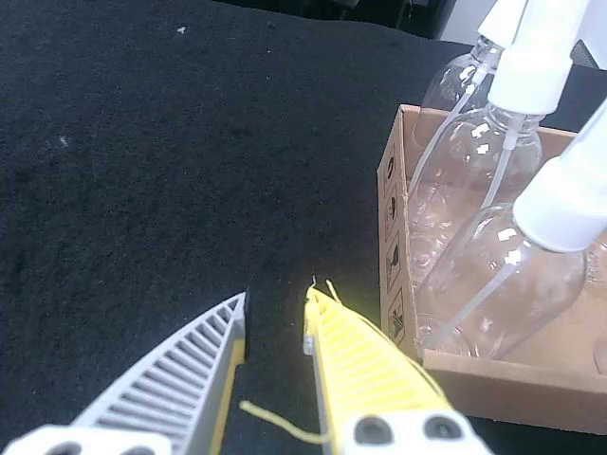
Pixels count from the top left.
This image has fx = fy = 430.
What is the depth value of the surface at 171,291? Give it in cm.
22.2
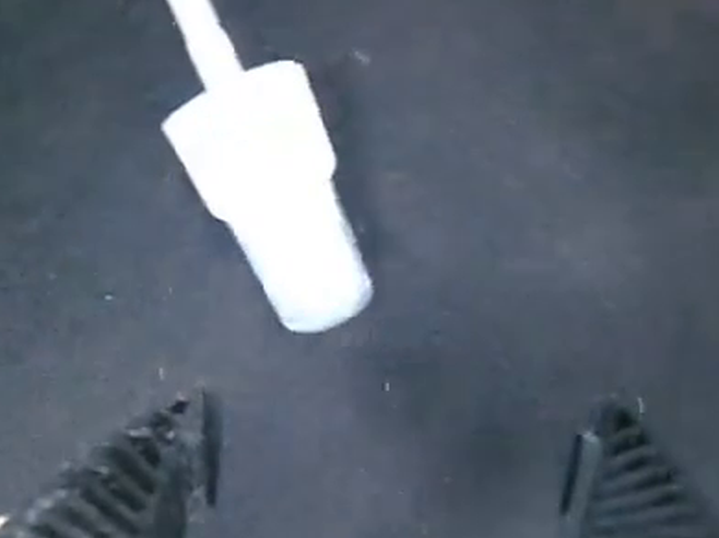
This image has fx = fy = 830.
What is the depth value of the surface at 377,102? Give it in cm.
14.8
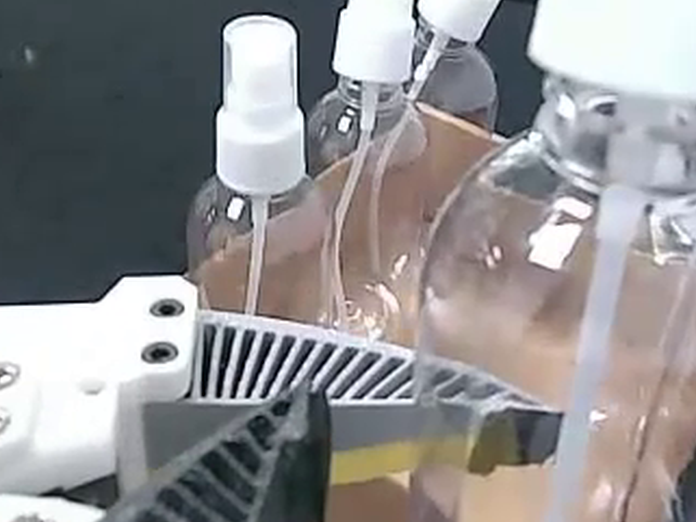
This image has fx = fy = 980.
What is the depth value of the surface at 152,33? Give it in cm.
47.3
